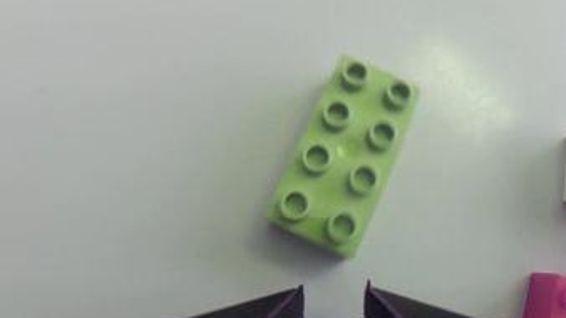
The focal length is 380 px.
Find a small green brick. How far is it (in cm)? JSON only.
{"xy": [339, 168], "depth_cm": 12.1}
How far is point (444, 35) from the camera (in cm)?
15.2
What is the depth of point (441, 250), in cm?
13.8
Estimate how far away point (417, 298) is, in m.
0.135
